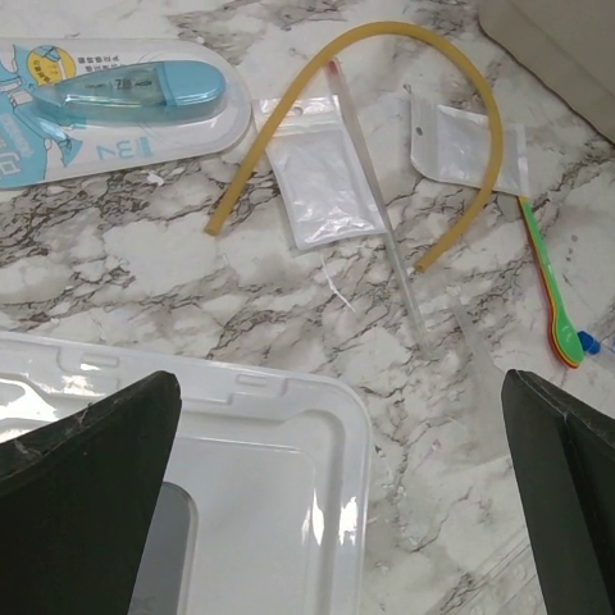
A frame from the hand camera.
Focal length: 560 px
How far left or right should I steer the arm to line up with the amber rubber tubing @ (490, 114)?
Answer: right: 0.10 m
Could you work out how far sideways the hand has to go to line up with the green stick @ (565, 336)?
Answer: right: 0.14 m
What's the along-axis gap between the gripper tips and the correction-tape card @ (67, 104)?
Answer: 0.18 m
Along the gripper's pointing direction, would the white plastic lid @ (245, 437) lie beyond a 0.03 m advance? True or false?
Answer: true
